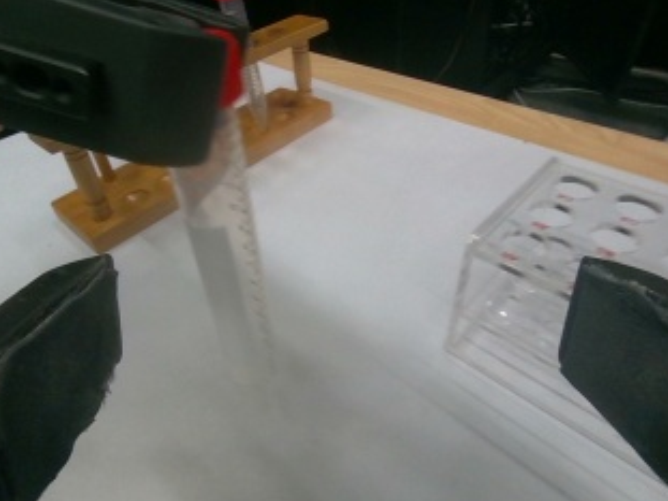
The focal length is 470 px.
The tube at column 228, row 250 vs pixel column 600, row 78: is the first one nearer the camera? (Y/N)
Y

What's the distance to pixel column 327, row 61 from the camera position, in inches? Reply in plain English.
Measured from the camera, pixel column 327, row 61 is 23.3 inches away.

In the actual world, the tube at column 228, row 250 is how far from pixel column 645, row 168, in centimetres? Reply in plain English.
Between the tube at column 228, row 250 and pixel column 645, row 168, the distance is 38.7 centimetres.

